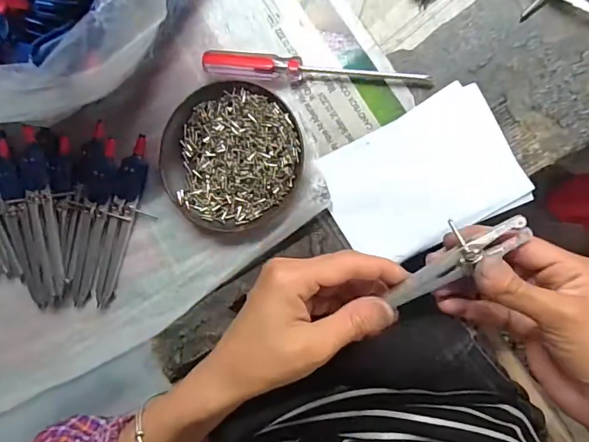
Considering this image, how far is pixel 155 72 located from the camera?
393 millimetres

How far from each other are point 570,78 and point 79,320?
437 mm

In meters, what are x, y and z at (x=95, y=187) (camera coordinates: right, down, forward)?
(-0.175, -0.029, 0.394)

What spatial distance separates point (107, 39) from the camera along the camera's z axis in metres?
0.28

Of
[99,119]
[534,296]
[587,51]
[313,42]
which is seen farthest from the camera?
[99,119]

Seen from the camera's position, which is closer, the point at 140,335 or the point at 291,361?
the point at 291,361

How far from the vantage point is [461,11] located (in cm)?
33.4

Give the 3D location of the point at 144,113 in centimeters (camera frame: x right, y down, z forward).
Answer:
(-13.1, -9.4, 39.2)

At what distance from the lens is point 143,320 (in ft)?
1.30

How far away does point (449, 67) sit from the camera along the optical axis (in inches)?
13.20

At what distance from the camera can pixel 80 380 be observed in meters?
0.41

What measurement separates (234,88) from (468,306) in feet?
0.77

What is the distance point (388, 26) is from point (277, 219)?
6.71 inches

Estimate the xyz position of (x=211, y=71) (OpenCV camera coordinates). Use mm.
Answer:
(-69, -124, 373)

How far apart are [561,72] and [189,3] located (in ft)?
0.94

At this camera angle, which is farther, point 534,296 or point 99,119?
point 99,119

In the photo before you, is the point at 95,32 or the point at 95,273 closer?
the point at 95,32

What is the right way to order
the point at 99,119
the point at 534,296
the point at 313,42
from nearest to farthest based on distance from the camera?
the point at 534,296, the point at 313,42, the point at 99,119

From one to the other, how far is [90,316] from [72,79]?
8.52 inches

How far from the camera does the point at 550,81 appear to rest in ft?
1.04

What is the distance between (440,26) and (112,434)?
365 millimetres

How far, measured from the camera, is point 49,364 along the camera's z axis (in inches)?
16.51

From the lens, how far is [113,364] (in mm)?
405
